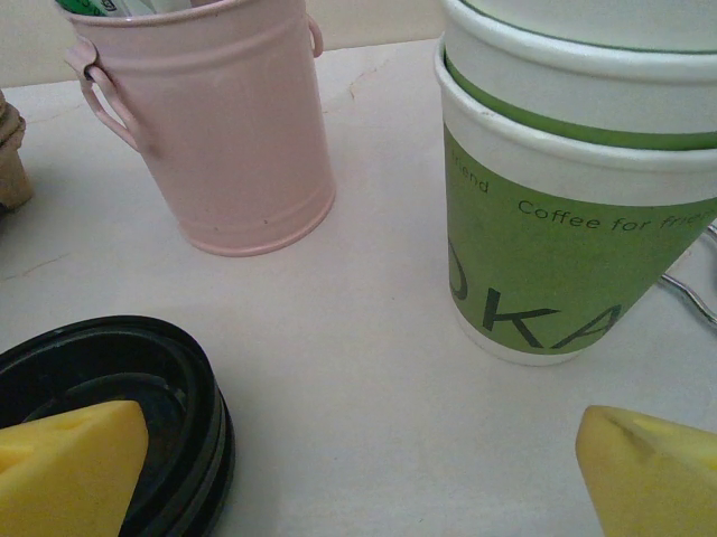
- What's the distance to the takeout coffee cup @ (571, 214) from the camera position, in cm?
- 10.2 centimeters from the camera.
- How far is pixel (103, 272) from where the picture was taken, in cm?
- Looks like 22.7 centimeters.
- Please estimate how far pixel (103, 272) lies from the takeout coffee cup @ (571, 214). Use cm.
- Roughly 22.1 centimeters.
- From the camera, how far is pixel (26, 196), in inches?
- I'd say 10.6 inches.
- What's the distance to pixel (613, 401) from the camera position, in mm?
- About 161 millimeters from the camera.
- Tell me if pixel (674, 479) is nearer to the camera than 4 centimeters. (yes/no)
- no
